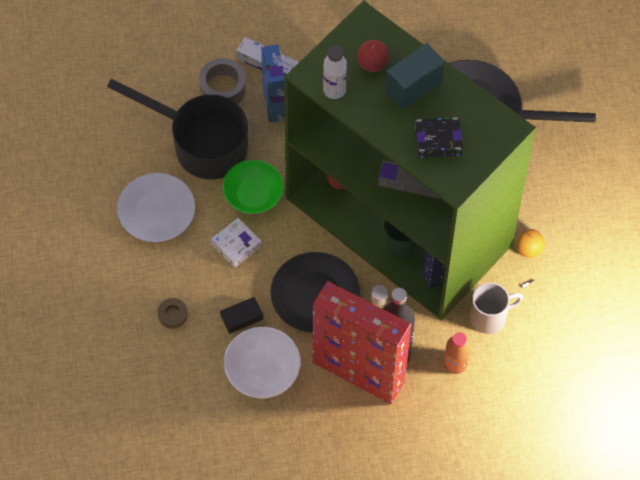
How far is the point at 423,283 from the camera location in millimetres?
4658

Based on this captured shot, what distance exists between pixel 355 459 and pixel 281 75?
87.3cm

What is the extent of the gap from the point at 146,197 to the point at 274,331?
0.456 metres

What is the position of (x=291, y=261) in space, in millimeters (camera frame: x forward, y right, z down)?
(4672, -63, 47)

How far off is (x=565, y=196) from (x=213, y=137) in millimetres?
809

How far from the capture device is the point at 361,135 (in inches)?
166.47

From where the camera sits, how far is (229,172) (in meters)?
4.749

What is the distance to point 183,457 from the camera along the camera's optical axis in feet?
14.699

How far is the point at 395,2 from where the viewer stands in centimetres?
499.8

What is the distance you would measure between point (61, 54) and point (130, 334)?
29.03 inches

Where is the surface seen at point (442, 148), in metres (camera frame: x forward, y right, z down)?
(4.185, 0.242, -0.181)

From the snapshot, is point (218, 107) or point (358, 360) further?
point (218, 107)

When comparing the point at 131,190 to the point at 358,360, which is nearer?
the point at 358,360

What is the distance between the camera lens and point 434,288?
465.3 cm

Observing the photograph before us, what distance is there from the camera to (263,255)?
469.6 cm

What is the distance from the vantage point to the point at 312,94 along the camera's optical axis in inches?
168.11
